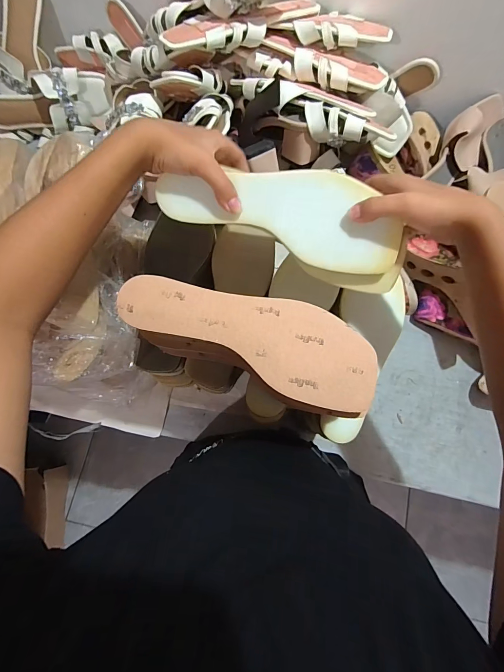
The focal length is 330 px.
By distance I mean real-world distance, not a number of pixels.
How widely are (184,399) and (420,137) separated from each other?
0.659 metres

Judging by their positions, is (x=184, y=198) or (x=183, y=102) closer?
(x=184, y=198)

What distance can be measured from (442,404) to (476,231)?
1.318 feet

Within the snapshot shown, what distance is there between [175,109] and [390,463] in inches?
28.33

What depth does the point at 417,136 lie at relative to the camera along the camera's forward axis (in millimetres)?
642

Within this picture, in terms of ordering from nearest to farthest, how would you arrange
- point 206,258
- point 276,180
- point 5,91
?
1. point 276,180
2. point 206,258
3. point 5,91

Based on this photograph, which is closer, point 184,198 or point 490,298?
point 490,298

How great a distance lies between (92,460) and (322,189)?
51.65 inches

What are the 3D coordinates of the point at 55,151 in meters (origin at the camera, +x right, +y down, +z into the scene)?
(-0.218, -0.204, 0.372)

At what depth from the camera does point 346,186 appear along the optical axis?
306 millimetres

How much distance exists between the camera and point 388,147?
0.650 m

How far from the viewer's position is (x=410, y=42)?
0.548 meters

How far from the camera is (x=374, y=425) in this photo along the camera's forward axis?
0.569m

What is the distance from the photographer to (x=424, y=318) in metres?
0.603

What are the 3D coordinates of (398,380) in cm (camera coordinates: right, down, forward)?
(26.1, 8.0, 59.5)

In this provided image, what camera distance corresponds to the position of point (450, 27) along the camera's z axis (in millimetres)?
526

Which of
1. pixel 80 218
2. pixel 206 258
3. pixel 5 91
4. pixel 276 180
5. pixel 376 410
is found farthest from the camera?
pixel 5 91

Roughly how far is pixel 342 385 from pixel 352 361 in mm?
24

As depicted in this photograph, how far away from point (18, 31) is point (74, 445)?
1.195 m

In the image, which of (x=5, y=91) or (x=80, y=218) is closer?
(x=80, y=218)

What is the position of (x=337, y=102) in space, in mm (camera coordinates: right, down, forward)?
(122, -332, 480)

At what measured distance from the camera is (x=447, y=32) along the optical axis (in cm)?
53.2

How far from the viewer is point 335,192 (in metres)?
0.309
